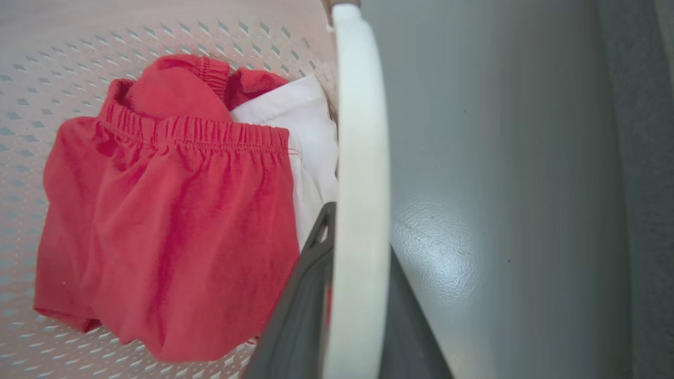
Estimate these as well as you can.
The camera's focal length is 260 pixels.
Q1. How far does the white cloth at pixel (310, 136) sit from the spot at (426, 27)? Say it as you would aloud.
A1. sixteen centimetres

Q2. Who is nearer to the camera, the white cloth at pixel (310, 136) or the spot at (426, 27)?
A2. the white cloth at pixel (310, 136)

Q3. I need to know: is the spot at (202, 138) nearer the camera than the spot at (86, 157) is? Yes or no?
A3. yes

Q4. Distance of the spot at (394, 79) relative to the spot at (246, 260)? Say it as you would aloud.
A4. eighteen centimetres

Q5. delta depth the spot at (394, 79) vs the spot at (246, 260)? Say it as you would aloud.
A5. eight centimetres

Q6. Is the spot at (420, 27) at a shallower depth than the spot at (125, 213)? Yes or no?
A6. no

